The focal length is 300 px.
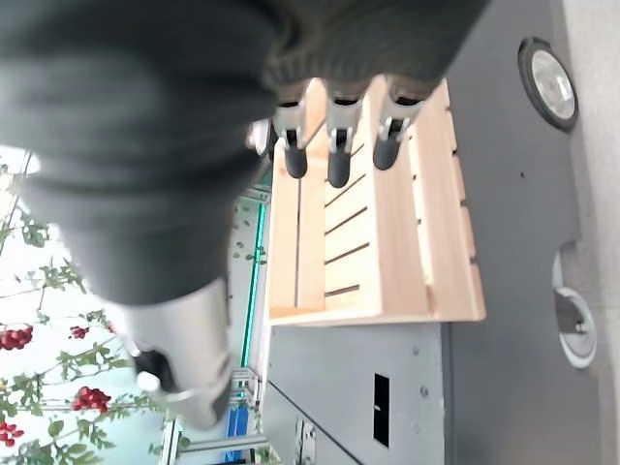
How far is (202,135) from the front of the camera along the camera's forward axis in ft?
0.183

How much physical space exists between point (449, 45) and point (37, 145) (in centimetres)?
9.2

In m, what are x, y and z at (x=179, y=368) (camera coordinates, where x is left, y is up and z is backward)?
(0.034, -0.036, -0.090)

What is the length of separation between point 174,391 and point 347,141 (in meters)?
0.142

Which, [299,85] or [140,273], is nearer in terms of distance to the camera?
[140,273]

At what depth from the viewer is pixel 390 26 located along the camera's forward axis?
6.8cm

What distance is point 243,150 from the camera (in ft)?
0.214

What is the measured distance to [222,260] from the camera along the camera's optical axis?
0.080m

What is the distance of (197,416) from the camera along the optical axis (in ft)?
0.353

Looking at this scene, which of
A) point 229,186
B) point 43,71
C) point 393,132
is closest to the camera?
point 43,71

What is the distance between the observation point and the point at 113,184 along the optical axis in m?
0.056

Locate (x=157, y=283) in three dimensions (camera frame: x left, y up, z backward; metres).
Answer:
(0.032, -0.008, -0.071)

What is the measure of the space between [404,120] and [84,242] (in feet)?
0.421

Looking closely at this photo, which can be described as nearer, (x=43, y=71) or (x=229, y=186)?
(x=43, y=71)

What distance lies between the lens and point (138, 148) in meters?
0.053

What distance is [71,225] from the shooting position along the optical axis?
0.199ft

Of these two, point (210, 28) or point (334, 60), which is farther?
point (334, 60)

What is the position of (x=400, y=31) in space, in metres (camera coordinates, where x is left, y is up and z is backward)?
(-0.024, 0.049, -0.070)

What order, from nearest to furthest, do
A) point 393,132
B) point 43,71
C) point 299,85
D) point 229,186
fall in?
point 43,71 → point 229,186 → point 299,85 → point 393,132

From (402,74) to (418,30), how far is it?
0.016 metres

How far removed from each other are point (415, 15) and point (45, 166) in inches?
3.16

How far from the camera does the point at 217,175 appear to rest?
6.2 centimetres
